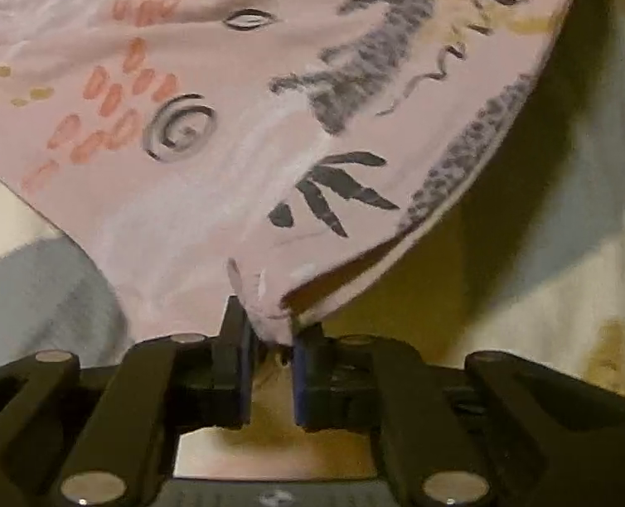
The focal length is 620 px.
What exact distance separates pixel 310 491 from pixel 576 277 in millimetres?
181

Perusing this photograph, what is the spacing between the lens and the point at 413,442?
0.246 ft

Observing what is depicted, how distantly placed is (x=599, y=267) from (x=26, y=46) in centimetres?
28.9

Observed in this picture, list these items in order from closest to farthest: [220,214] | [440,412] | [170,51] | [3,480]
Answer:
[3,480], [440,412], [220,214], [170,51]

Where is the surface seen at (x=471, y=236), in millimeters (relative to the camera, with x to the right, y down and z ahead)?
(58, -5, 220)

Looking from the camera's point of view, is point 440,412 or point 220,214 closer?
point 440,412

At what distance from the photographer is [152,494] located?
0.064m

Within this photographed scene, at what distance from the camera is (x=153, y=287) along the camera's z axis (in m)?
0.215

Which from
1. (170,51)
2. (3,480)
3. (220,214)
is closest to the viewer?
(3,480)

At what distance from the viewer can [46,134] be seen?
256mm

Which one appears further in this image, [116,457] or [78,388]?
[78,388]

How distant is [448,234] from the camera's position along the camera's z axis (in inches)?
8.68

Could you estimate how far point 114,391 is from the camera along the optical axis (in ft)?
0.279

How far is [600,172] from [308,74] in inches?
5.13

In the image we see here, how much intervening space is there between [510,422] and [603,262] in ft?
0.540

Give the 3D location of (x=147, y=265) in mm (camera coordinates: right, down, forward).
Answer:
(-60, 5, 221)

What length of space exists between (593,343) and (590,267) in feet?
0.095

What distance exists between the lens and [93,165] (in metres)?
0.247

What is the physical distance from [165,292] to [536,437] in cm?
16.2

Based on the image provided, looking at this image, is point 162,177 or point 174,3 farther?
point 174,3

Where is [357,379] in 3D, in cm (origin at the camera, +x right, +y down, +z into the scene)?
(0.8, 2.2, 10.4)

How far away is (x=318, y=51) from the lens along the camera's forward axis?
0.855ft

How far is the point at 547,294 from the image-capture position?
0.213m
